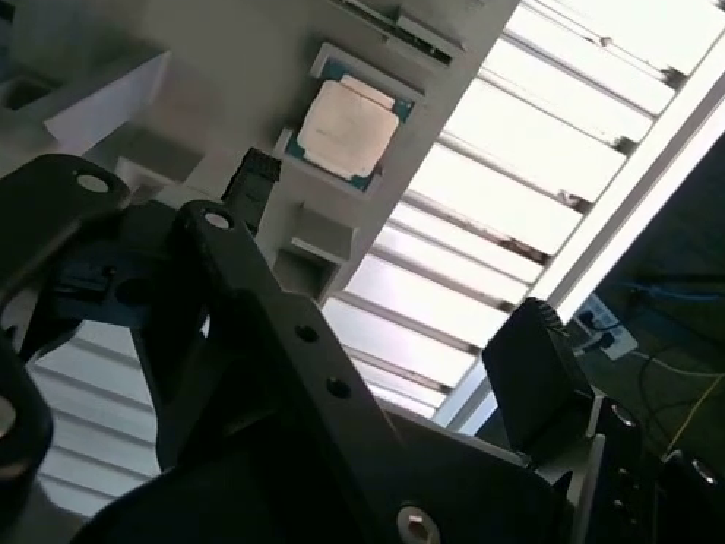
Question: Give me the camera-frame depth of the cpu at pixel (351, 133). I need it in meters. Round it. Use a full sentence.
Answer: The cpu at pixel (351, 133) is at a depth of 0.30 m.

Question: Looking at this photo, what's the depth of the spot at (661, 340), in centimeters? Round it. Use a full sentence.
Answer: Measured from the camera, the spot at (661, 340) is 135 cm away.

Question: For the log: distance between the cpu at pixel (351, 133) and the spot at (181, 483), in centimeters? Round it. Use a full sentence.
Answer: From the cpu at pixel (351, 133) to the spot at (181, 483) it is 25 cm.

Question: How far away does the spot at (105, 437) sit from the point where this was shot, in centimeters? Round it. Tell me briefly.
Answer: The spot at (105, 437) sits 45 cm from the camera.

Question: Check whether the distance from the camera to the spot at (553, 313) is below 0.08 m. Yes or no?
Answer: No.

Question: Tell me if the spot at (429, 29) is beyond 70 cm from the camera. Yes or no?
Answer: No.

